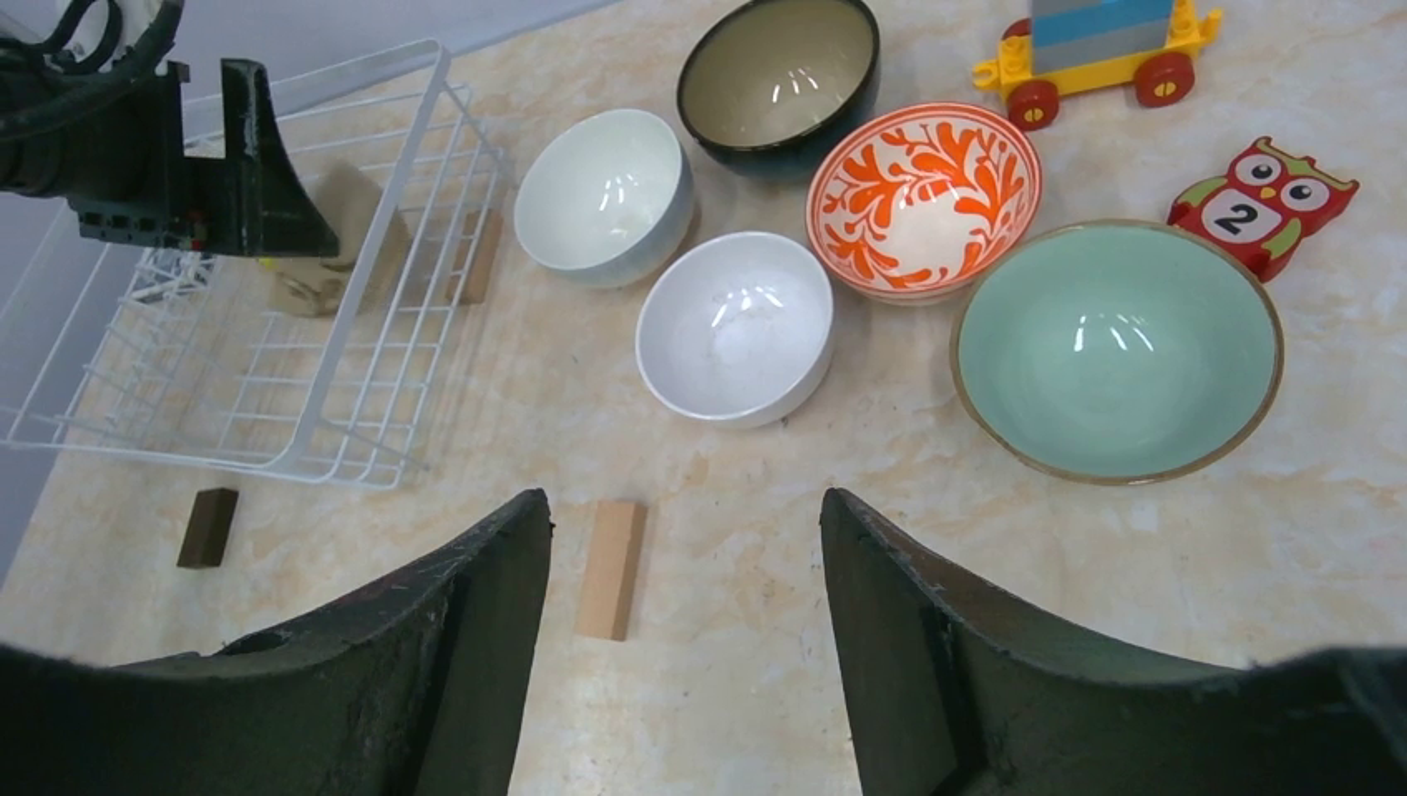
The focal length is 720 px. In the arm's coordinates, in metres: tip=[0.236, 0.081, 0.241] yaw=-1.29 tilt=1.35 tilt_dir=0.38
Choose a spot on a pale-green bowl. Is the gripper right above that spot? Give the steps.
Pale-green bowl: at (1115, 357)
Going straight down, the gripper lands at: (881, 644)
Error right in the image ≈ 0.125 m
Error up in the image ≈ 0.119 m
Image right, in the arm's axes = (cos(yaw), sin(yaw)) = (cos(-1.29), sin(-1.29)) = (0.277, -0.961)
Image up, in the arm's axes = (-sin(yaw), cos(yaw)) = (0.961, 0.277)
Move = error right × image right + error up × image up = 0.125 × (0.277, -0.961) + 0.119 × (0.961, 0.277) = (0.149, -0.087) m
Target = tip + move = (0.236, 0.081) + (0.149, -0.087) = (0.385, -0.006) m
Distance to move = √(0.149² + (-0.087)²) = 0.173 m
Lined up (within 0.02 m)? 0.173 ≥ 0.02, so no
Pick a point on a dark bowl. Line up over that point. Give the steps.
Dark bowl: at (778, 75)
Going straight down, the gripper lands at: (881, 644)
Error right in the image ≈ -0.020 m
Error up in the image ≈ 0.342 m
Image right, in the arm's axes = (cos(yaw), sin(yaw)) = (cos(-1.29), sin(-1.29)) = (0.277, -0.961)
Image up, in the arm's axes = (-sin(yaw), cos(yaw)) = (0.961, 0.277)
Move = error right × image right + error up × image up = -0.020 × (0.277, -0.961) + 0.342 × (0.961, 0.277) = (0.323, 0.114) m
Target = tip + move = (0.236, 0.081) + (0.323, 0.114) = (0.559, 0.195) m
Distance to move = √(0.323² + 0.114²) = 0.343 m
Lined up before the move (within 0.02 m)? 0.343 ≥ 0.02, so no
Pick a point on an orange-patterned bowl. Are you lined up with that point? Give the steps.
Orange-patterned bowl: at (925, 186)
Going straight down, the gripper lands at: (881, 644)
Error right in the image ≈ 0.054 m
Error up in the image ≈ 0.238 m
Image right, in the arm's axes = (cos(yaw), sin(yaw)) = (cos(-1.29), sin(-1.29)) = (0.277, -0.961)
Image up, in the arm's axes = (-sin(yaw), cos(yaw)) = (0.961, 0.277)
Move = error right × image right + error up × image up = 0.054 × (0.277, -0.961) + 0.238 × (0.961, 0.277) = (0.244, 0.014) m
Target = tip + move = (0.236, 0.081) + (0.244, 0.014) = (0.480, 0.095) m
Distance to move = √(0.244² + 0.014²) = 0.244 m
Lined up (within 0.02 m)? 0.244 ≥ 0.02, so no
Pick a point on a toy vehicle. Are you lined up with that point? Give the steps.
Toy vehicle: at (1087, 45)
Going straight down, the gripper lands at: (881, 644)
Error right in the image ≈ 0.147 m
Error up in the image ≈ 0.286 m
Image right, in the arm's axes = (cos(yaw), sin(yaw)) = (cos(-1.29), sin(-1.29)) = (0.277, -0.961)
Image up, in the arm's axes = (-sin(yaw), cos(yaw)) = (0.961, 0.277)
Move = error right × image right + error up × image up = 0.147 × (0.277, -0.961) + 0.286 × (0.961, 0.277) = (0.316, -0.062) m
Target = tip + move = (0.236, 0.081) + (0.316, -0.062) = (0.552, 0.019) m
Distance to move = √(0.316² + (-0.062)²) = 0.322 m
Lined up (within 0.02 m)? 0.322 ≥ 0.02, so no
